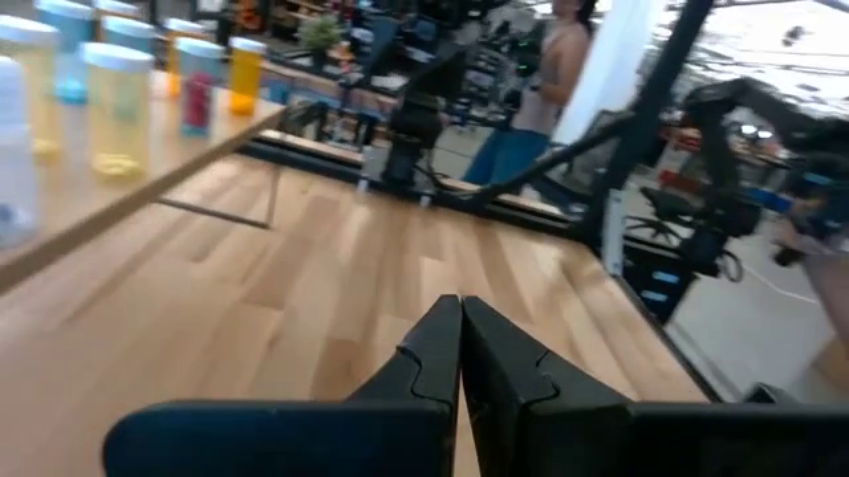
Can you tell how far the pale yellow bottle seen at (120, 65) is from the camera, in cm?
20.1 cm.
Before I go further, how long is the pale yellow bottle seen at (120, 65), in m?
I'd put the pale yellow bottle seen at (120, 65) at 0.065 m.
